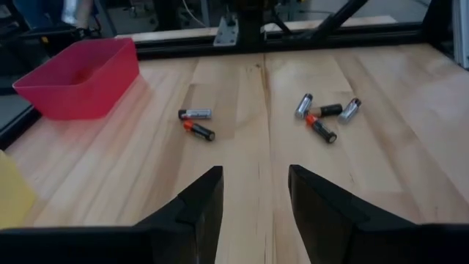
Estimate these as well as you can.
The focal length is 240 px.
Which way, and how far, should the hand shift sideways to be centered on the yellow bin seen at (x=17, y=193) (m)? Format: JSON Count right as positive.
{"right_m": -0.244}

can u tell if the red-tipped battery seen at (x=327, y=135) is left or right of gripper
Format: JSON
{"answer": "right"}

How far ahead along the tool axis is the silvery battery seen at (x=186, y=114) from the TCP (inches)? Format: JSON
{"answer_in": 9.7}

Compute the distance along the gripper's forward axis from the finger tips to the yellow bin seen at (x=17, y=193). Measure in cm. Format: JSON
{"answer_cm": 11.6}

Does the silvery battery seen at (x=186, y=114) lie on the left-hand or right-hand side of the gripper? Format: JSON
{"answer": "left"}

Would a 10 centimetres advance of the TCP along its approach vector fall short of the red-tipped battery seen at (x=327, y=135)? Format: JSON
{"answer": true}

